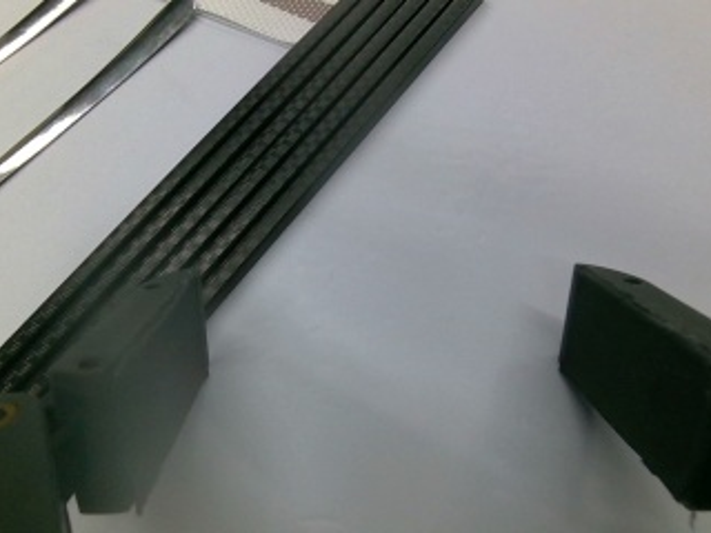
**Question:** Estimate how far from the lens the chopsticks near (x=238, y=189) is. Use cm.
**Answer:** About 12.4 centimetres.

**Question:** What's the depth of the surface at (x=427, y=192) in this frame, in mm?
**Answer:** The surface at (x=427, y=192) sits about 129 millimetres away.

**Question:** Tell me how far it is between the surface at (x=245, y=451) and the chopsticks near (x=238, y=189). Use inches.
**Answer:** Approximately 2.5 inches.

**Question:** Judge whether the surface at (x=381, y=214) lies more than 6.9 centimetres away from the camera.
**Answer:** yes

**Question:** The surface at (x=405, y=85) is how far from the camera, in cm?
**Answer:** I'd say 14.6 centimetres.

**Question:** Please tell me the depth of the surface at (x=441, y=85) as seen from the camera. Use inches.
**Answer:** Its depth is about 5.8 inches.

